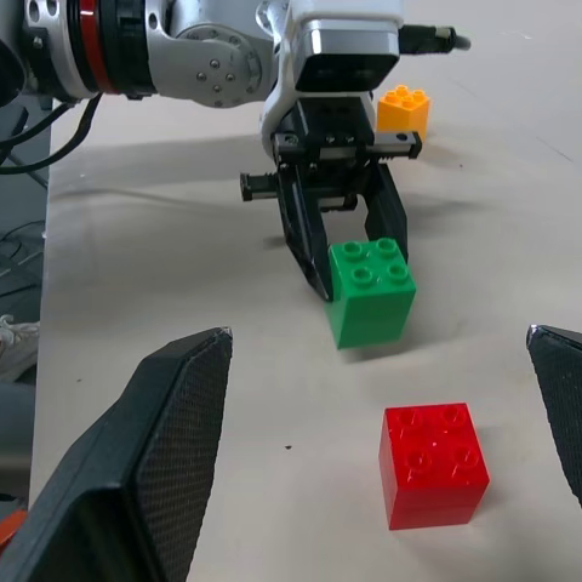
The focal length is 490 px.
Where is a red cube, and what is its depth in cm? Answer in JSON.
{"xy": [434, 463], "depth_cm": 15.2}
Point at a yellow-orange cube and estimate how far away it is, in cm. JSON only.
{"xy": [401, 109], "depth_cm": 35.8}
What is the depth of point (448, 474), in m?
0.15
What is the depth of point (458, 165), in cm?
36.3
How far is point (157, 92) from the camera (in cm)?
28.1
